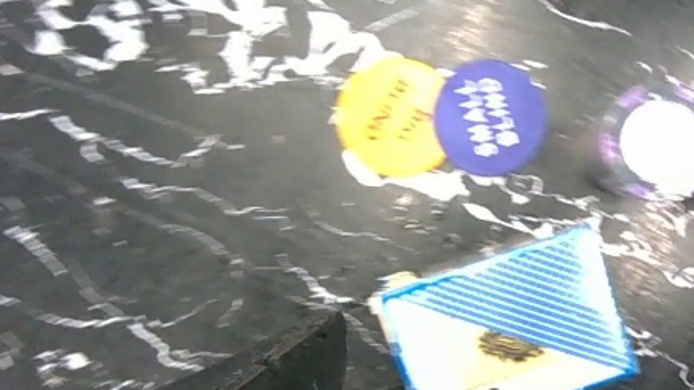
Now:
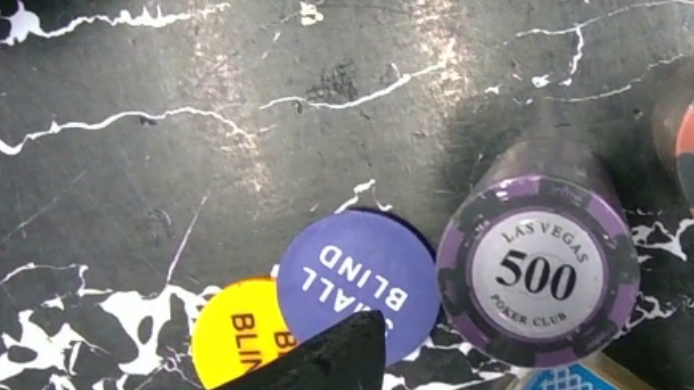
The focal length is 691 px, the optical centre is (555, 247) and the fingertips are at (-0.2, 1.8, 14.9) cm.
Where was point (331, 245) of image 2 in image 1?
[495, 80]
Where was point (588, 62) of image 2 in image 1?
out of view
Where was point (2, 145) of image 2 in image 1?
out of view
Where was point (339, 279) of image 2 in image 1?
[483, 102]
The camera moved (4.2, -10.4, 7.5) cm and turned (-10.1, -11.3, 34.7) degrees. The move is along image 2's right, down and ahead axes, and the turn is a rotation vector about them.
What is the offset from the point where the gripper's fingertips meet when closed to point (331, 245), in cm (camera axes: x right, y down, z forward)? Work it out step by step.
In image 1: (495, 80)
Lens distortion: small
Without the rotation = (495, 80) rotated by (10.1, 11.3, -34.7) degrees = (499, -19)
Disparity in y = -19 - 245 = -264 px
Pixels from centre = -19 - 247 = -266 px
Depth = (focal length * move down - pixels from centre * move ahead) / disparity = (691 * (-10.4) - (-266) * 7.5) / (-264) = (-7186.4 - (-1995)) / (-264) = -5191.4 / (-264) = 19.7 cm
Right of the camera = (x - centre x) * depth / focal length = (331 - 555) * 19.7 / 691 = -6.4 cm
Down from the camera = (y - centre y) * depth / focal length = (245 - 247) * 19.7 / 691 = -0.1 cm
From the fingertips = (right, down, depth) - fingertips = (-6.4, -0.1, 19.7) - (-0.2, 1.8, 14.9) = (-6.2, -1.9, 4.8) cm
Between the fingers? no
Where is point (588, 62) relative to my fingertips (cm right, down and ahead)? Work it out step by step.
In image 1: out of view, so can't triangulate
Estimated depth: about 19.0 cm
Right of the camera = (x - centre x) * depth / focal length = (588 - 555) * 19.0 / 691 = 0.9 cm
Down from the camera = (y - centre y) * depth / focal length = (62 - 247) * 19.0 / 691 = -5.1 cm
From the fingertips = (right, down, depth) - fingertips = (0.9, -5.1, 19.0) - (-0.2, 1.8, 14.9) = (1.1, -6.9, 4.1) cm
Between the fingers? no
